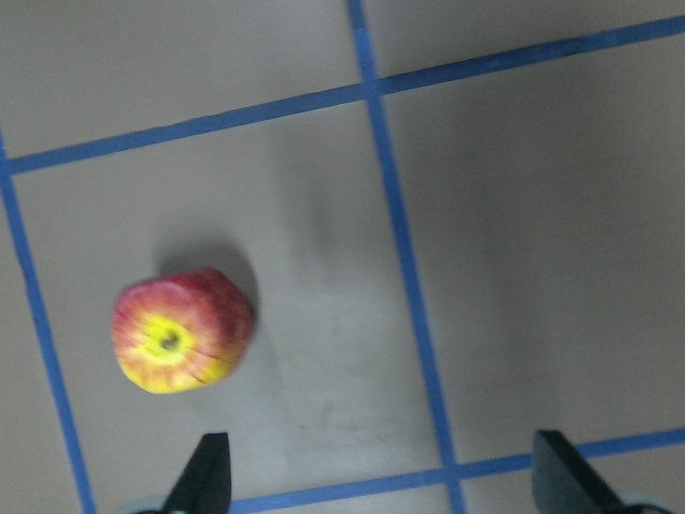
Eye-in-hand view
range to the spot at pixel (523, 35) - 11.3 in
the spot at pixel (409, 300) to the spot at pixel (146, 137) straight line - 7.5 in
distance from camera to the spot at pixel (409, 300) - 12.0 in
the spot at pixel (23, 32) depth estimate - 11.8 in
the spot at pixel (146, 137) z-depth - 11.9 in
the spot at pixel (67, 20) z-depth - 11.8 in
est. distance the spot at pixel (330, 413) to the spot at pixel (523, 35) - 10.1 in
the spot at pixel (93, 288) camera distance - 12.4 in
